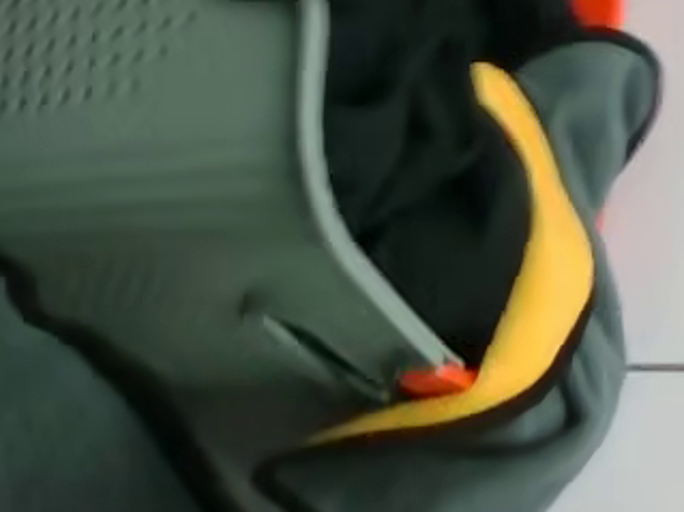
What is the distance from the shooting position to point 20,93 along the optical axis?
0.455 meters

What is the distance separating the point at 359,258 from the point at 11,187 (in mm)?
131

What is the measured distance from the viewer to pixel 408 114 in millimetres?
449

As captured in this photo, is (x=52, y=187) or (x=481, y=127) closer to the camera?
(x=52, y=187)

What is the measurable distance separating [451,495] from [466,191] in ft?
0.399

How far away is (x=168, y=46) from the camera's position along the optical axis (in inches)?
16.64

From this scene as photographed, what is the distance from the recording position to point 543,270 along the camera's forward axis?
1.633 feet

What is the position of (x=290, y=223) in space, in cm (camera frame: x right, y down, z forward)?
(-1.6, -1.0, 39.3)

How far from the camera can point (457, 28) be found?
55.9 cm

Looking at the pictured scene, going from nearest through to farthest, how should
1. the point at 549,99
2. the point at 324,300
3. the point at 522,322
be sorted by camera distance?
the point at 324,300 < the point at 522,322 < the point at 549,99

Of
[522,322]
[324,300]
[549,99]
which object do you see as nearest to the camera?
[324,300]

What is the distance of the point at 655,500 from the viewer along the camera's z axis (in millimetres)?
531

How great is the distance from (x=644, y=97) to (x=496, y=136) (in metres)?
0.128

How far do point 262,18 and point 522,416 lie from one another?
0.626ft

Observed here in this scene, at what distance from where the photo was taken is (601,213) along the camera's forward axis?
0.615m

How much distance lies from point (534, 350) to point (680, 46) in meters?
0.240

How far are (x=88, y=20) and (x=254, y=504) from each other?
0.252 metres

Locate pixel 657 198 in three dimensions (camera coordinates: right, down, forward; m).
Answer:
(0.144, -0.026, 0.615)

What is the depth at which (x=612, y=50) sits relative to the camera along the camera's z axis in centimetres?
60.6

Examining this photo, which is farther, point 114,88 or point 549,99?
point 549,99

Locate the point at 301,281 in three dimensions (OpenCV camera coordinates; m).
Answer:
(-0.013, 0.008, 0.421)

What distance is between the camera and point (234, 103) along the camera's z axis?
1.311 feet
